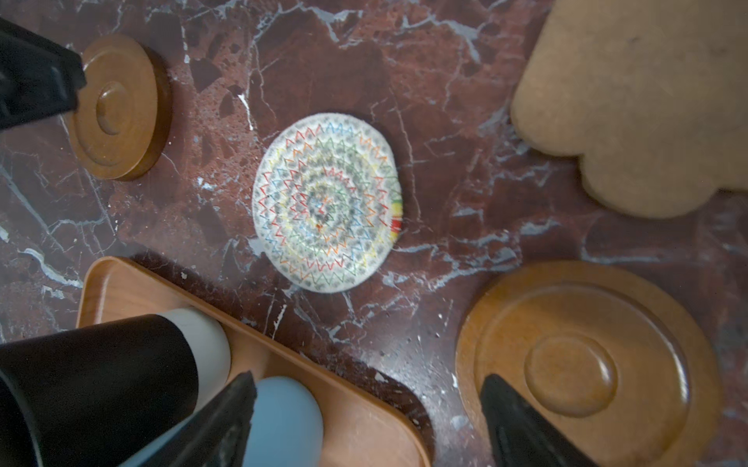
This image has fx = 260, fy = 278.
What lateral offset separates the round brown coaster at pixel x=120, y=120 from the gripper's fingertips? Give it in meters.
left: 0.198
tool tip to the black cup at pixel x=99, y=386, distance please
Give it in meters. Digits only.
0.126
Tool tip moves 0.06 m along its heading. Still short of the tan flower-shaped coaster at pixel x=632, y=94 afterwards? Reply YES or NO.
YES
How much more must the gripper move forward for its fingers to be level with the round brown coaster at pixel x=120, y=120? Give it in meters. Digits only.
0.175
